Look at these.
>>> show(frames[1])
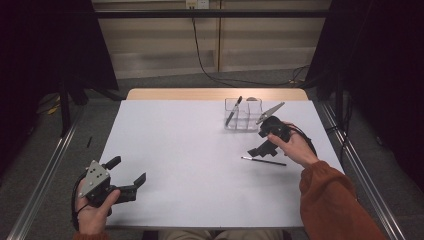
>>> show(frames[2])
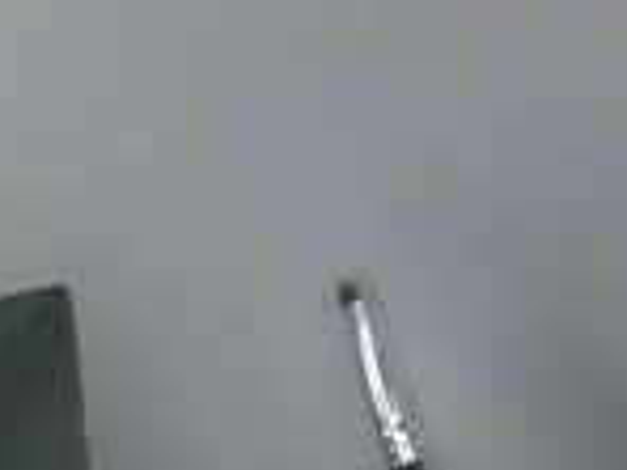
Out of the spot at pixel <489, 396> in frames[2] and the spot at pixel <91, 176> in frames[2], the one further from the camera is the spot at pixel <91, 176> in frames[2].
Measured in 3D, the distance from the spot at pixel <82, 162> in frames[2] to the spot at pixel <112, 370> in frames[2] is four centimetres.
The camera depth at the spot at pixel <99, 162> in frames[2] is nineteen centimetres.
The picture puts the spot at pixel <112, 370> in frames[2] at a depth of eighteen centimetres.
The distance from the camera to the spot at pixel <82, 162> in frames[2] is nineteen centimetres.
